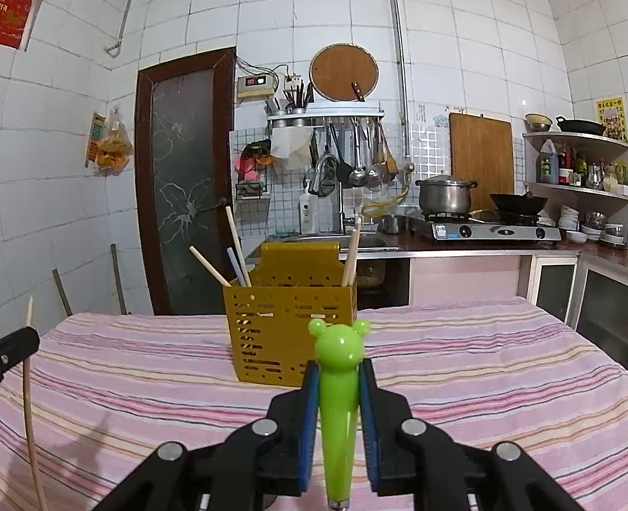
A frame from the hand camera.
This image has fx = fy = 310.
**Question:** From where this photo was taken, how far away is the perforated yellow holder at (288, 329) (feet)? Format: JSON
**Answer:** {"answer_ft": 1.2}

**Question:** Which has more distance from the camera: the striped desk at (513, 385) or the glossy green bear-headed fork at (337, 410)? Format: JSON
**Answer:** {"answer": "striped desk"}

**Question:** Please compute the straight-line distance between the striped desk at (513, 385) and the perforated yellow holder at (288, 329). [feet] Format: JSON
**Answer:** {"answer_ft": 0.9}

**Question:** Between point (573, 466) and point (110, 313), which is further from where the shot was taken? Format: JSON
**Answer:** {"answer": "point (110, 313)"}

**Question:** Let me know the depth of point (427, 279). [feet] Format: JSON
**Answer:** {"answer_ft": 3.9}

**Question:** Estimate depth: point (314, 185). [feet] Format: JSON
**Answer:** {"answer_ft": 5.2}

